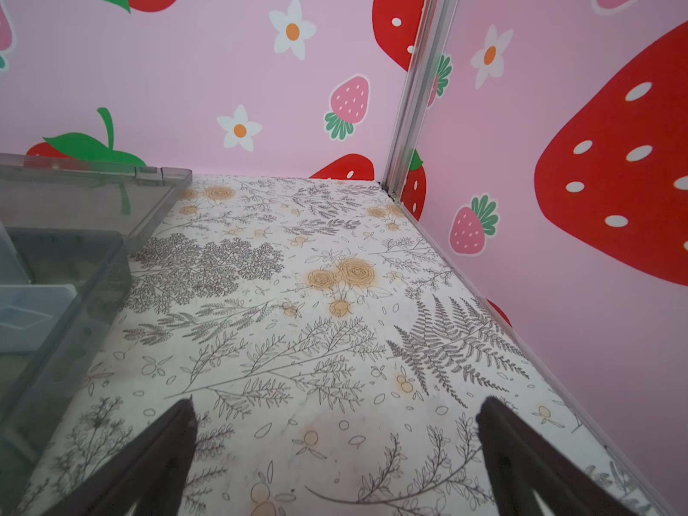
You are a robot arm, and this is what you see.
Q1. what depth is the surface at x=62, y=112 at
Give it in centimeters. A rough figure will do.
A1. 36

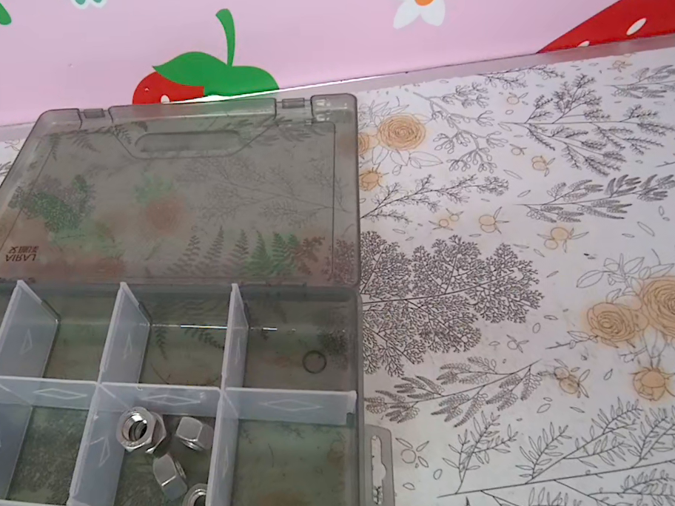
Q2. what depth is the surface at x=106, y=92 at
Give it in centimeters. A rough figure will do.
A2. 47

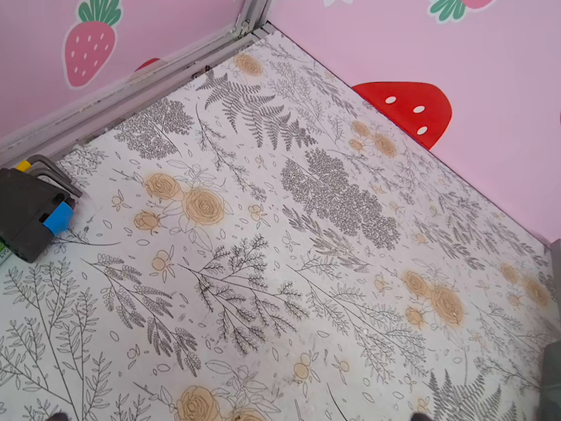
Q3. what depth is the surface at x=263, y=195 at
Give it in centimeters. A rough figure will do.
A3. 35

